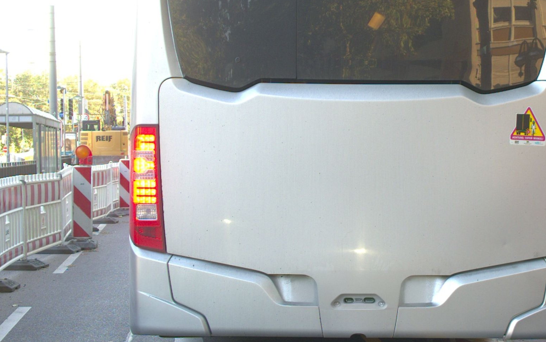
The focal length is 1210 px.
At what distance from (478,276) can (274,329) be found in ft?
3.67

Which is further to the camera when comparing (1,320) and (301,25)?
(1,320)

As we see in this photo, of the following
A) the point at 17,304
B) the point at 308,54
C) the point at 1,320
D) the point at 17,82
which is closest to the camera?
the point at 308,54

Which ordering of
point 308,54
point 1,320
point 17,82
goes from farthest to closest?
point 17,82, point 1,320, point 308,54

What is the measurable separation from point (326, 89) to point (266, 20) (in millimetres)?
487

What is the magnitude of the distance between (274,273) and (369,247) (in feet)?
1.73

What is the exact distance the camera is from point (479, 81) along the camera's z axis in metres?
6.48

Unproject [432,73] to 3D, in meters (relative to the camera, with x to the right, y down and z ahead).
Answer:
(0.85, -0.52, 6.44)

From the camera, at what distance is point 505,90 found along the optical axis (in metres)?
6.44

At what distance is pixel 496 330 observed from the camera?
6451 millimetres

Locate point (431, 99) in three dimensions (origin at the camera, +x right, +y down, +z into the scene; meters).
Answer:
(0.84, -0.38, 6.46)

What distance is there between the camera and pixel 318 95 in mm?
6465

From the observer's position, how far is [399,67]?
6.47 m

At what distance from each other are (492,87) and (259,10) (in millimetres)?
1316

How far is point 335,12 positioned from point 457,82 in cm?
75

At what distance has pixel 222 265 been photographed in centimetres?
650

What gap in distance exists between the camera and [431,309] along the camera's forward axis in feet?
21.3

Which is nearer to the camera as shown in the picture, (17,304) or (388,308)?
(388,308)

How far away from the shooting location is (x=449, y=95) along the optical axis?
6.43m

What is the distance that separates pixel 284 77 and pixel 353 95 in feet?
1.25

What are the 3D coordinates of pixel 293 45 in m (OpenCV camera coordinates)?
(0.11, -0.66, 6.41)

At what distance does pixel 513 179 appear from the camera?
6451 millimetres
